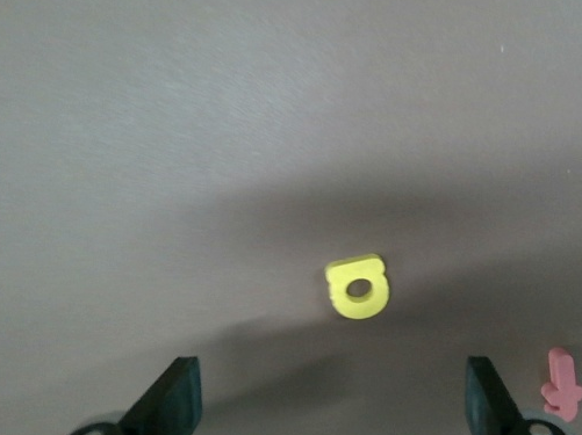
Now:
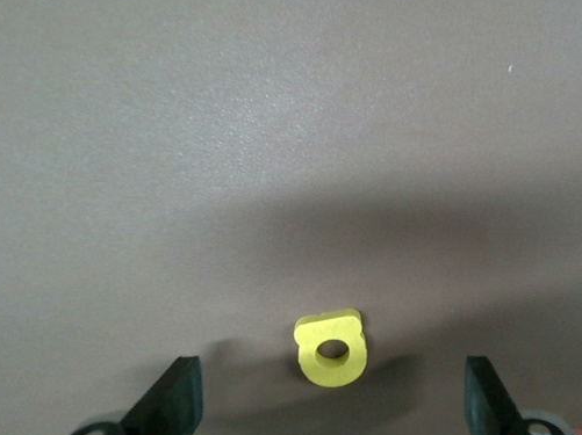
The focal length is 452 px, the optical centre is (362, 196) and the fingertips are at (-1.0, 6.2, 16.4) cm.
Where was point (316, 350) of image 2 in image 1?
[346, 288]
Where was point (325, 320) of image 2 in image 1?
[353, 263]
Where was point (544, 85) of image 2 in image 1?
[530, 62]
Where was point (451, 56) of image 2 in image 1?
[453, 37]
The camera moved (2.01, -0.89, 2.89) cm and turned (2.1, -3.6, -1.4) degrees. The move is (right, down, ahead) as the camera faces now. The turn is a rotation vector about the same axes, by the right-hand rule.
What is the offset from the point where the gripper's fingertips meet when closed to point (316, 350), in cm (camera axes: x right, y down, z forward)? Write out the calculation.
Same point in image 1: (346, 288)
Lens distortion: small
Corrected for the turn = (346, 288) rotated by (-2.1, 3.6, 1.4) degrees = (372, 305)
Parallax in x = 372 - 316 = 56 px
Pixels from centre = 372 - 362 = 10 px
Depth = (focal length * move right - pixels from centre * move ahead) / parallax = (452 * 2.01 - 10 * 2.89) / 56 = (908.52 - 28.9) / 56 = 879.62 / 56 = 15.7 cm
Right of the camera = (x - centre x) * depth / focal length = (316 - 362) * 15.7 / 452 = -1.6 cm
Down from the camera = (y - centre y) * depth / focal length = (350 - 196) * 15.7 / 452 = 5.3 cm
From the fingertips = (right, down, depth) - fingertips = (-1.6, 5.3, 15.7) - (-1.0, 6.2, 16.4) = (-0.6, -0.9, -0.7) cm
Is that point where the fingertips would close? yes
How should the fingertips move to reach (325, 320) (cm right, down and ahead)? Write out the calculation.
Same point in image 1: (353, 263)
Lens distortion: small
Corrected for the turn = (353, 263) rotated by (-2.1, 3.6, 1.4) degrees = (380, 280)
Parallax in x = 380 - 325 = 55 px
Pixels from centre = 380 - 362 = 18 px
Depth = (focal length * move right - pixels from centre * move ahead) / parallax = (452 * 2.01 - 18 * 2.89) / 55 = (908.52 - 52.02) / 55 = 856.5 / 55 = 15.6 cm
Right of the camera = (x - centre x) * depth / focal length = (325 - 362) * 15.6 / 452 = -1.3 cm
Down from the camera = (y - centre y) * depth / focal length = (320 - 196) * 15.6 / 452 = 4.3 cm
From the fingertips = (right, down, depth) - fingertips = (-1.3, 4.3, 15.6) - (-1.0, 6.2, 16.4) = (-0.3, -1.9, -0.8) cm
Is that point where the fingertips would close? no
